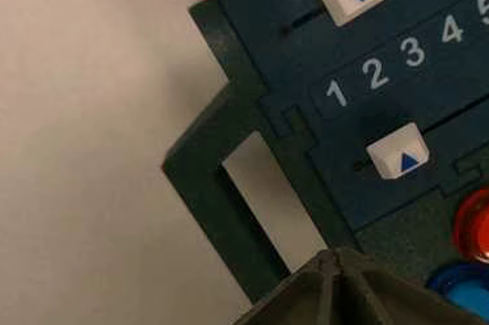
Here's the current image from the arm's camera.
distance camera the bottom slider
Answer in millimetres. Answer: 193
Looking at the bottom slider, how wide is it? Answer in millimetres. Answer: 19
